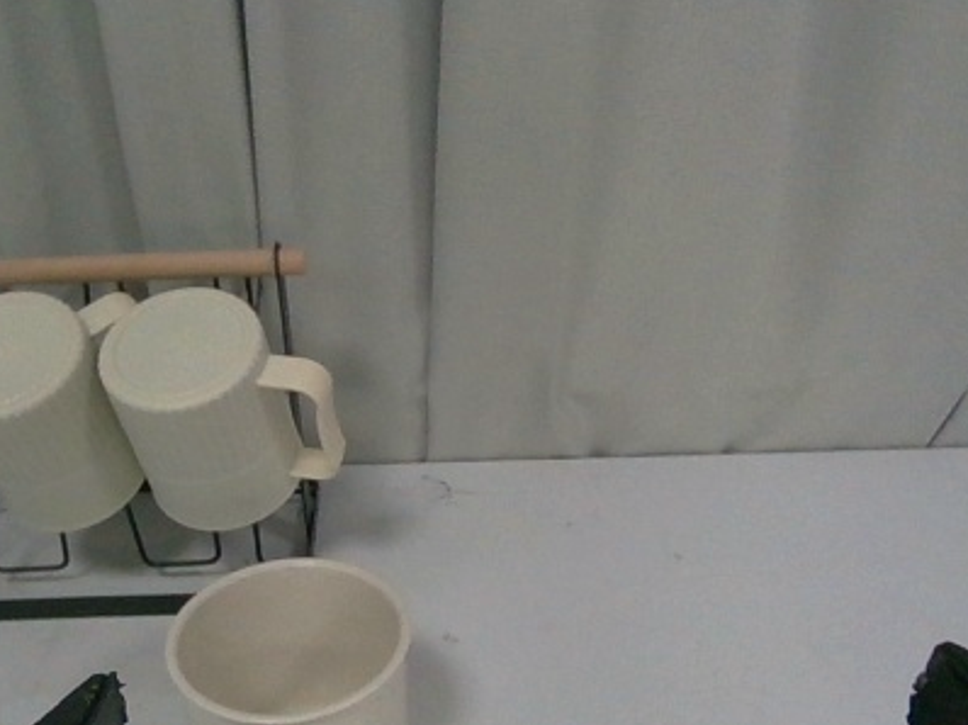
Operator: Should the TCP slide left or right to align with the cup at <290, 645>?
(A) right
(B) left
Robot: B
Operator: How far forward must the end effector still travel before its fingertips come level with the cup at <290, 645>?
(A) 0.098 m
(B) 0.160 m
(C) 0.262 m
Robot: C
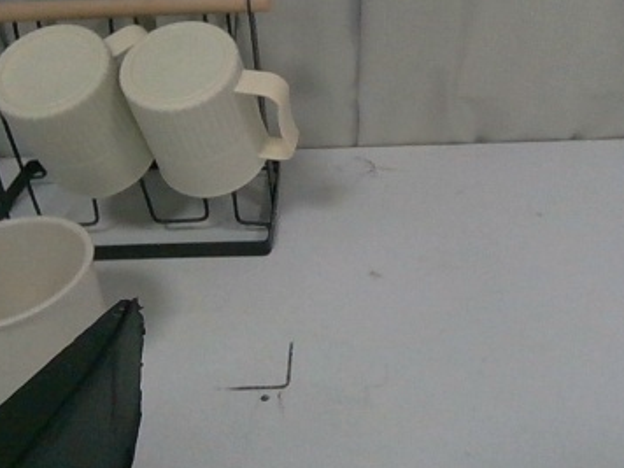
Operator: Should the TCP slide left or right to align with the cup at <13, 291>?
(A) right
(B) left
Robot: B
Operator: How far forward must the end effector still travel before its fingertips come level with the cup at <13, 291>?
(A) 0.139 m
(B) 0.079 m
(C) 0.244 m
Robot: C
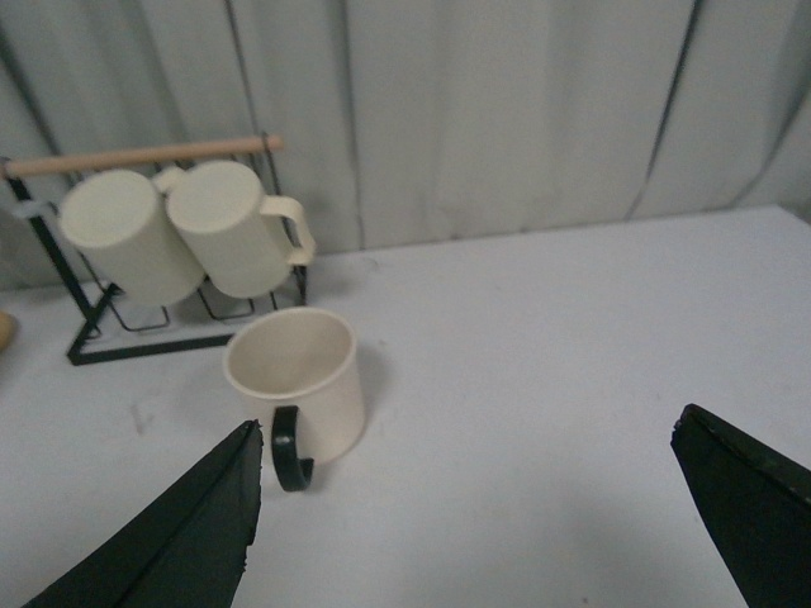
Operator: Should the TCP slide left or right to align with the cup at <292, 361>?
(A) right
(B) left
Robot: B
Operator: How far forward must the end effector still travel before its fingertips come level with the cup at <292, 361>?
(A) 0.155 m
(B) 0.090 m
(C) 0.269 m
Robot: C
